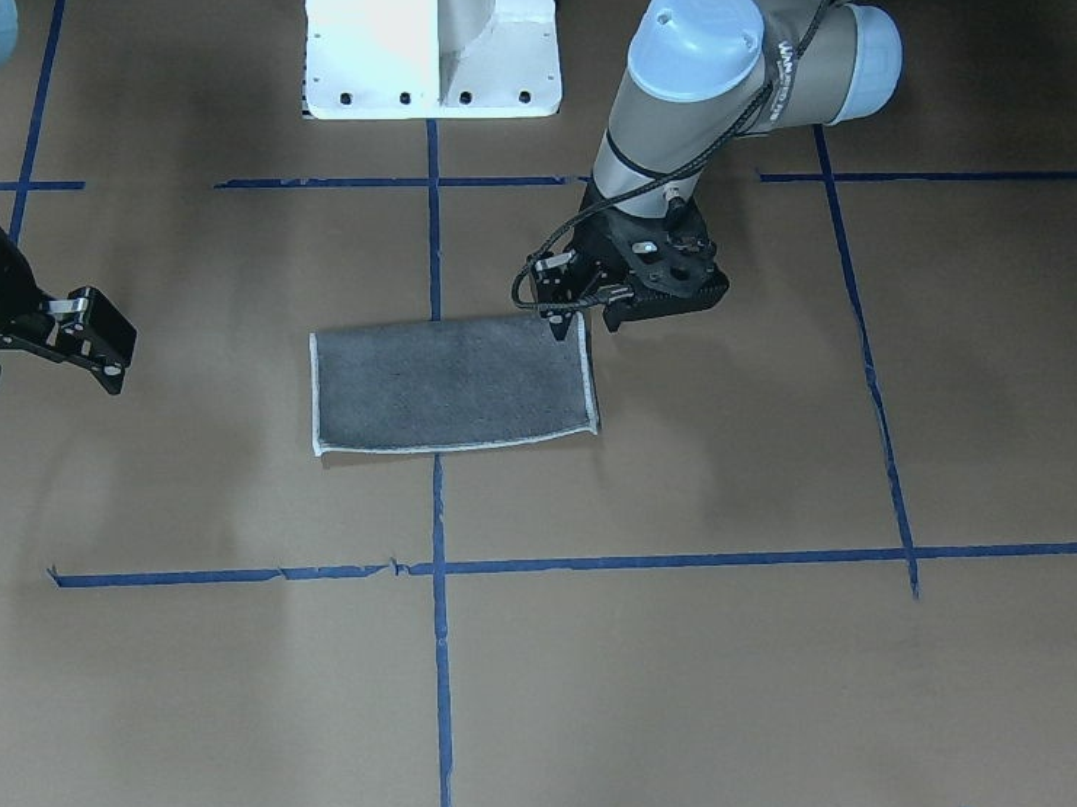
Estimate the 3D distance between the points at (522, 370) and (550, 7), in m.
0.43
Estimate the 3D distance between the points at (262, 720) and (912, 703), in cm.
51.6
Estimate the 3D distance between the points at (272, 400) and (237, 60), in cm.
40.8
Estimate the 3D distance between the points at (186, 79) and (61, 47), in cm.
13.9
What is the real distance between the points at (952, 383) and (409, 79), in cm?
61.2
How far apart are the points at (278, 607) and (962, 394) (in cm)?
64.0
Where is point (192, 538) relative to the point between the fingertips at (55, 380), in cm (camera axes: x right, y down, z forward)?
6.1, 12.4, 11.8
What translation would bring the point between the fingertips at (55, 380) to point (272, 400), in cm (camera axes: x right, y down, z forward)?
11.6, 0.7, 16.9
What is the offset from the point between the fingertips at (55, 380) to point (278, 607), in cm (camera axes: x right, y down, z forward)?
13.8, 17.7, 9.3
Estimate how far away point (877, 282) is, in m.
0.97
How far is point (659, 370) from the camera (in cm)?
92.1
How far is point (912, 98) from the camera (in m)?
1.07
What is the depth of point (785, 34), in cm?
65.0
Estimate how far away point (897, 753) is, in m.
0.79
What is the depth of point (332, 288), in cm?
94.0
